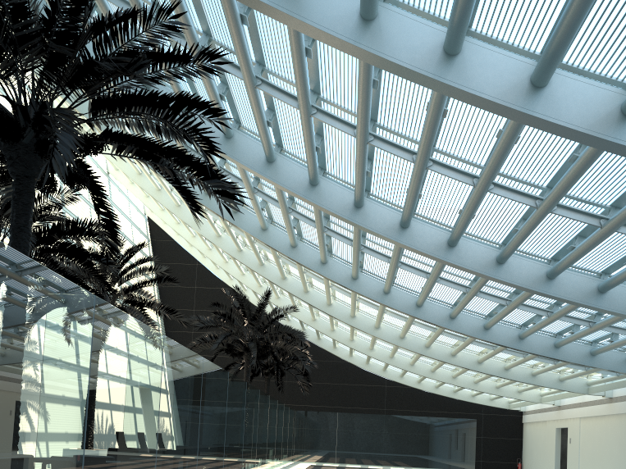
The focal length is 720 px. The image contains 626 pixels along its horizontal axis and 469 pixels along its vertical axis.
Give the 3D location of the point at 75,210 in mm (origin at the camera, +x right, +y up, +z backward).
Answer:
(-9107, 898, -28144)

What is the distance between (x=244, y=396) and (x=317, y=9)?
11.8m

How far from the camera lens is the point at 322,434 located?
116 ft

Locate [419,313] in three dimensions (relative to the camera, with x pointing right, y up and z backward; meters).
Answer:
(2.90, -2.12, -19.47)

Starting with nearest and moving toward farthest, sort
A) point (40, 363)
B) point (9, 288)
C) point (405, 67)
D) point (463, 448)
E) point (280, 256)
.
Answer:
1. point (9, 288)
2. point (40, 363)
3. point (405, 67)
4. point (280, 256)
5. point (463, 448)

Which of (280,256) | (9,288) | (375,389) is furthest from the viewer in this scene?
(375,389)

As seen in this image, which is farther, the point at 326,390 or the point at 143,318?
the point at 326,390

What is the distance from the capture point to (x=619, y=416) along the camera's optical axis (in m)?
23.8

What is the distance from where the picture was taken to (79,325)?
7.02 metres

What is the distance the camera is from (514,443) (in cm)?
3613

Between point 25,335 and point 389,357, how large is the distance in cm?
2637

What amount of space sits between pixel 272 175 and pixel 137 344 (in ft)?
19.9

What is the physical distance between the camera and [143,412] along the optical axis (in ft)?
29.9

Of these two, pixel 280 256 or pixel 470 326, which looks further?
pixel 280 256

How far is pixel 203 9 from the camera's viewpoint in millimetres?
11069

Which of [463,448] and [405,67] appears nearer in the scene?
[405,67]

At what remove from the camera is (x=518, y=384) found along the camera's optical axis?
30.7 meters

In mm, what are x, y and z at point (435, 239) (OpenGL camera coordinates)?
(2292, -99, -13748)

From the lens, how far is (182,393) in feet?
37.1

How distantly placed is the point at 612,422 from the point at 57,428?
73.8 ft

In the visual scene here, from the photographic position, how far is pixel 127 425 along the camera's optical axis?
846cm

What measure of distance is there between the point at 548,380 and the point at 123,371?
64.7 ft

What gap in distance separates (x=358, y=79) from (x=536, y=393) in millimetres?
24513
